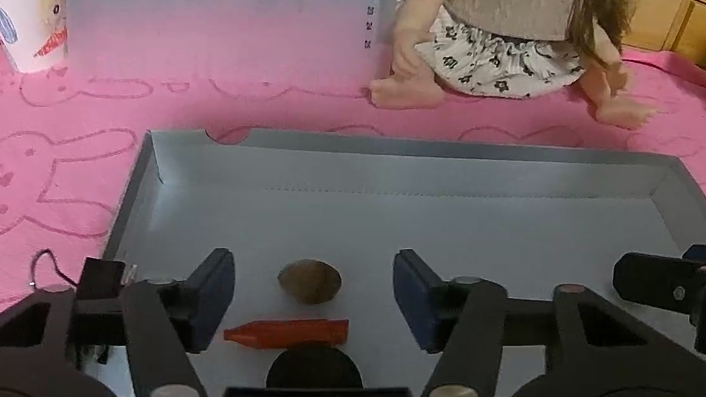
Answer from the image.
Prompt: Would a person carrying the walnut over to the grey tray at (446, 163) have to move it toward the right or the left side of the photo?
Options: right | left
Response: right

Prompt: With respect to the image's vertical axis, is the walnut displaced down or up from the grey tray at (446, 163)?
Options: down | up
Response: down

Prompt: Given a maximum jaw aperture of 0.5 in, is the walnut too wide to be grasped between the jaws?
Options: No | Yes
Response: Yes

